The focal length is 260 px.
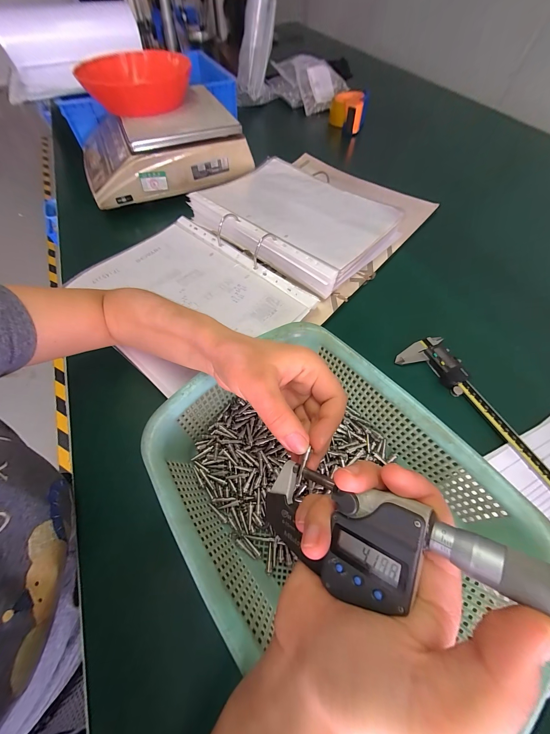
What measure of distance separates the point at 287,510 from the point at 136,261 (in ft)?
1.377

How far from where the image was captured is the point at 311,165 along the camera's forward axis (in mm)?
611

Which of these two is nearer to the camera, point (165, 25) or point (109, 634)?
point (109, 634)

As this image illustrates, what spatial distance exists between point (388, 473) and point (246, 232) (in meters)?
0.412

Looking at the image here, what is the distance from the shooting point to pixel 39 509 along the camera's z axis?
0.196 meters

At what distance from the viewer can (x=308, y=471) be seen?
0.164 meters

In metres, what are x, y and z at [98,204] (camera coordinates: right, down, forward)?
(-0.325, -0.297, 0.464)

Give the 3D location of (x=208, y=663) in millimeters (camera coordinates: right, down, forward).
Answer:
(-62, 273, 228)

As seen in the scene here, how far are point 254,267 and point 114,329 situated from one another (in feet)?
0.731

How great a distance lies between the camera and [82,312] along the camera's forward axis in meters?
0.258

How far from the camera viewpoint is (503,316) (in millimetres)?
773

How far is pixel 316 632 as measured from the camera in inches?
4.54

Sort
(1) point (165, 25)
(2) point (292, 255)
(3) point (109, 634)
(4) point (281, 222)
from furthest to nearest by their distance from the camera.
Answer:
(1) point (165, 25) > (4) point (281, 222) > (2) point (292, 255) > (3) point (109, 634)

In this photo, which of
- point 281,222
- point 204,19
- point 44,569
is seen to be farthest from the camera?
point 204,19

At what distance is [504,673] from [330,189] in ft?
1.979

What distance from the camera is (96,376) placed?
324 mm

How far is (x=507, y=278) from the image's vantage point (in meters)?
0.756

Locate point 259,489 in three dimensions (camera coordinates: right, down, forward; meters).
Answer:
(-0.017, 0.124, 0.256)

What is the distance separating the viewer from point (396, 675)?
0.095 m

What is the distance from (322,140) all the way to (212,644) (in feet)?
3.586

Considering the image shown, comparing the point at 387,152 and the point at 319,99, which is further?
the point at 387,152

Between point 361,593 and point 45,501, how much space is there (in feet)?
0.799

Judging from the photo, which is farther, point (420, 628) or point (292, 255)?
point (292, 255)
